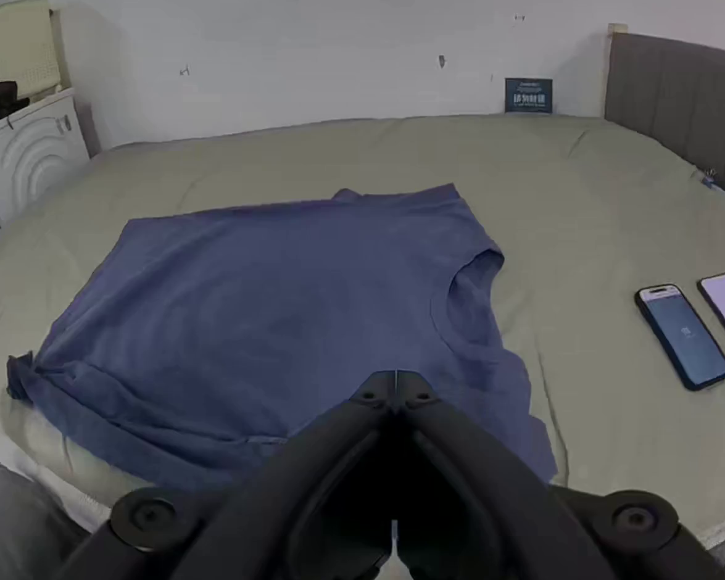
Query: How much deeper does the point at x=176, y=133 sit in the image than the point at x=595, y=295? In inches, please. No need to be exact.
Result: 35 inches.
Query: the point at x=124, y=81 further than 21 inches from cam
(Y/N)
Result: Y.
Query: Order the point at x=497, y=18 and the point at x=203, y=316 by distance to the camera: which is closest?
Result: The point at x=203, y=316.
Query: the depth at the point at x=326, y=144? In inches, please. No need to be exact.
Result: 35 inches.
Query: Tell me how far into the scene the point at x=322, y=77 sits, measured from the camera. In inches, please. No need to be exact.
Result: 41 inches.
